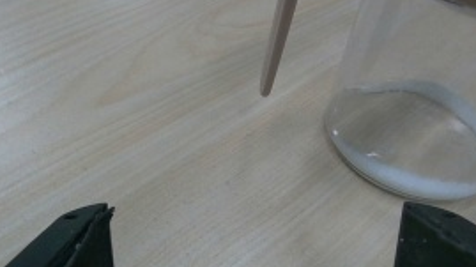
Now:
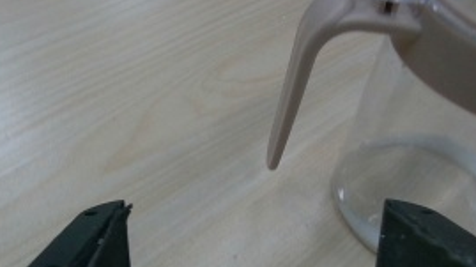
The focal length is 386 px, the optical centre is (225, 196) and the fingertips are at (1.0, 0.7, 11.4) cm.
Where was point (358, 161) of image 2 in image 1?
[350, 102]
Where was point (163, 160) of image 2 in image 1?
[157, 95]
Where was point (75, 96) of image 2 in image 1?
[68, 37]
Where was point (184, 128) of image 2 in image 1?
[179, 67]
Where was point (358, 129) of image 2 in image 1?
[349, 74]
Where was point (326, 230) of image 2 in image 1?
[319, 159]
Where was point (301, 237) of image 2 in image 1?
[294, 166]
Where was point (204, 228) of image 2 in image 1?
[197, 157]
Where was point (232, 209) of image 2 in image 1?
[227, 139]
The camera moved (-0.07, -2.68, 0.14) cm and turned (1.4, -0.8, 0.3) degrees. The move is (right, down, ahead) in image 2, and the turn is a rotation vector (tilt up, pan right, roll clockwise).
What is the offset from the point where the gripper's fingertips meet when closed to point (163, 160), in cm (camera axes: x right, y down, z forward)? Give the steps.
Match in image 1: (157, 95)
Lens distortion: small
With the camera's turn undone = (157, 95) rotated by (-1.4, 0.8, -0.3) degrees = (162, 106)
Parallax in y = 106 − 160 = -54 px
Pixels from centre = 106 − 196 = -90 px
Depth = (focal length × move down − pixels from centre × move ahead) / parallax = (386 × (-2.68) − (-90) × 0.14) / (-54) = (-1034.48 − (-12.6)) / (-54) = -1021.88 / (-54) = 18.9 cm
Right of the camera = (x − centre x) × depth / focal length = (163 − 225) × 18.9 / 386 = -3.0 cm
Down from the camera = (y − centre y) × depth / focal length = (160 − 196) × 18.9 / 386 = -1.8 cm
From the fingertips = (right, down, depth) − fingertips = (-3.0, -1.8, 18.9) − (1.0, 0.7, 11.4) = (-4.0, -2.5, 7.5) cm
Between the fingers? no
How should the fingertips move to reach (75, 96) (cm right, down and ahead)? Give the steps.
Match in image 1: (68, 37)
Lens distortion: small
With the camera's turn undone = (68, 37) rotated by (-1.4, 0.8, -0.3) degrees = (75, 50)
Parallax in y = 50 − 96 = -46 px
Pixels from centre = 50 − 196 = -146 px
Depth = (focal length × move down − pixels from centre × move ahead) / parallax = (386 × (-2.68) − (-146) × 0.14) / (-46) = (-1034.48 − (-20.44)) / (-46) = -1014.04 / (-46) = 22.0 cm
Right of the camera = (x − centre x) × depth / focal length = (75 − 225) × 22.0 / 386 = -8.5 cm
Down from the camera = (y − centre y) × depth / focal length = (96 − 196) × 22.0 / 386 = -5.7 cm
From the fingertips = (right, down, depth) − fingertips = (-8.5, -5.7, 22.0) − (1.0, 0.7, 11.4) = (-9.5, -6.4, 10.6) cm
Between the fingers? no
